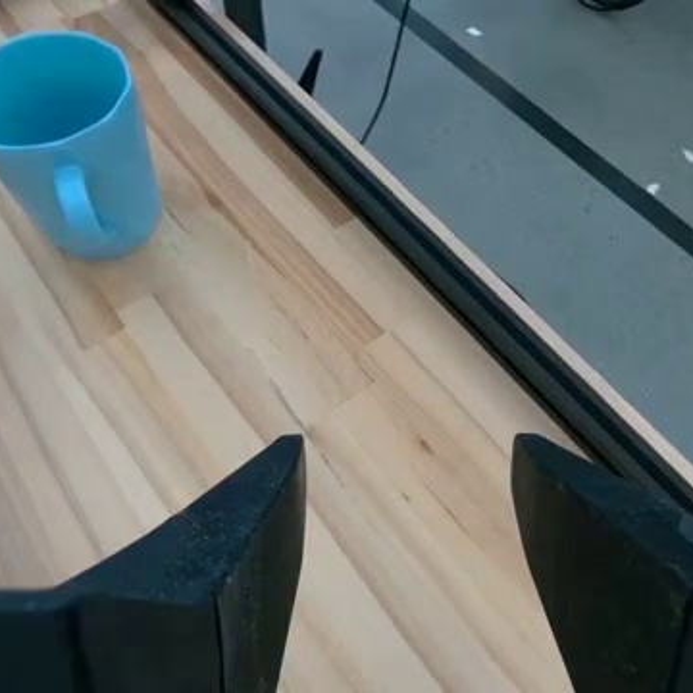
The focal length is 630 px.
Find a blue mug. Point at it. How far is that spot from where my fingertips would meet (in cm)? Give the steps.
Where the fingertips would meet: at (423, 456), depth ≈ 10.9 cm
Blue mug: at (47, 116), depth ≈ 36.0 cm
Ahead = object depth - fingertip depth = 36.0 - 10.9 = 25.1 cm
Right of the fingertips ≈ -19.4 cm
Down from the fingertips ≈ -15.4 cm
Straight-line distance = √(ahead² + right² + down²) = √(25.1² + (-19.4)² + (-15.4)²) = 35.3 cm
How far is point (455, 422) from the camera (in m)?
0.336
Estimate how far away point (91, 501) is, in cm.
30.8
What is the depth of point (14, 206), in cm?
39.8
